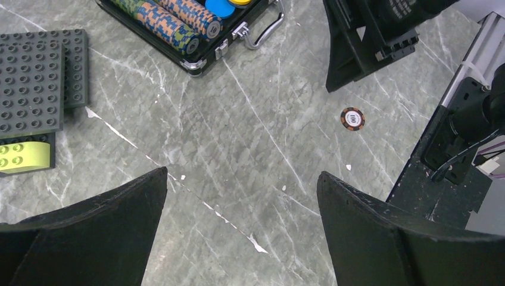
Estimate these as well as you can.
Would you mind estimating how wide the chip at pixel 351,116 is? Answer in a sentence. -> To fit around the chip at pixel 351,116, the fingers should spread 4.1 centimeters.
